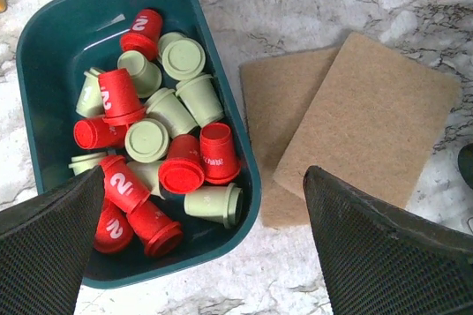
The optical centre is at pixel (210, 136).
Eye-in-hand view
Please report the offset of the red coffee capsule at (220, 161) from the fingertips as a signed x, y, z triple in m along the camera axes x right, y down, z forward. [0.014, 0.001, 0.123]
